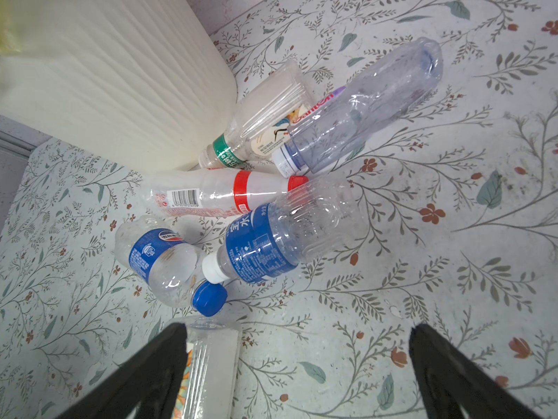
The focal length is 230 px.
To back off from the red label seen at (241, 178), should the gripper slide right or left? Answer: right
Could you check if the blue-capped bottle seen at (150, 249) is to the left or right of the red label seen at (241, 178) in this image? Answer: left
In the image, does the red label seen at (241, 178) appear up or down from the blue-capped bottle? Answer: up
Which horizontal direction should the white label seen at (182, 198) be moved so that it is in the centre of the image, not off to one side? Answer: right
